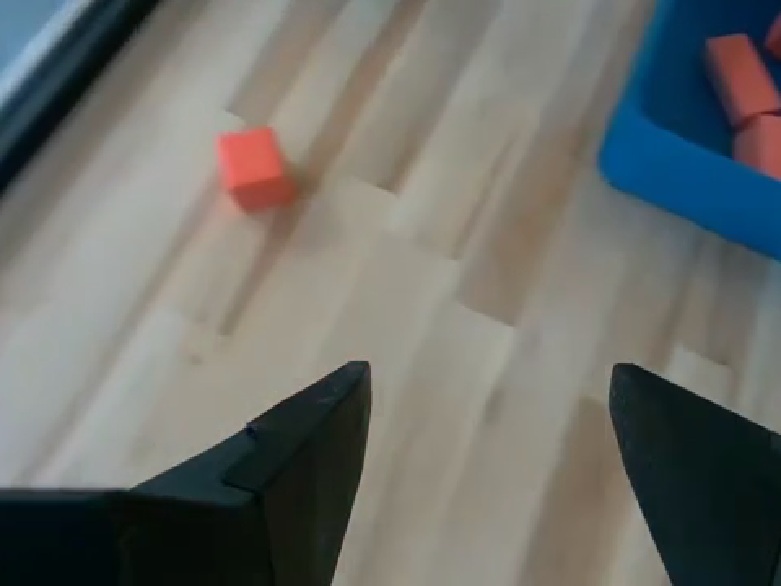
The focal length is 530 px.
<question>Vertical offset of the red bar block at (772, 140) w.r.t. gripper axis, tool frame. Use cm.</question>
<answer>3.7 up</answer>
<question>In the gripper's own frame, what's the up/down move from the current aim to the orange block at (739, 75)? Use cm.</question>
<answer>7.5 up</answer>
<question>In order to align with the orange block at (739, 75), should the arm translate left or right?</question>
<answer>right</answer>
<question>Side of the red bar block at (772, 140) with respect to the end effector: left or right?</question>
<answer>right</answer>
<question>Estimate how much forward motion is left before the fingertips draw level with the orange block at (739, 75). Use cm. Number only.</question>
<answer>26.9</answer>
<question>What depth would a depth sensor at the camera report for the red bar block at (772, 140)? Use cm. Number only.</question>
<answer>30.7</answer>
